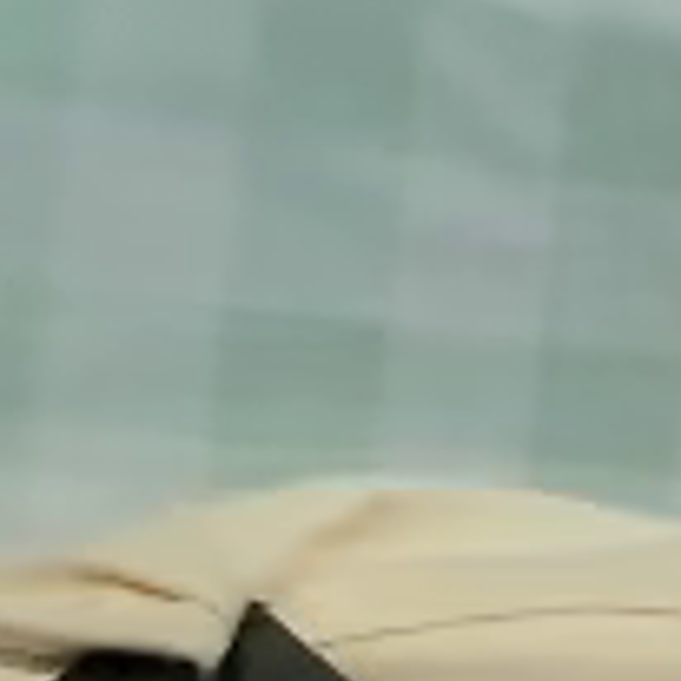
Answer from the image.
Prompt: is the camera less than 20 cm away from the surface at column 578, row 366
(Y/N)
Response: N

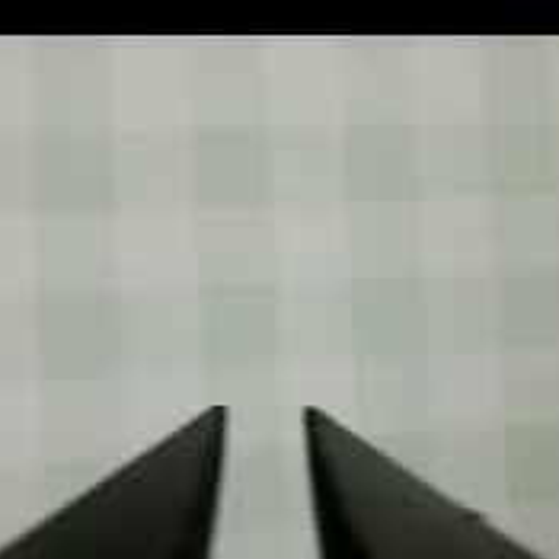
Prompt: is the camera less than 20 cm away from the surface at column 515, row 65
(Y/N)
Response: N

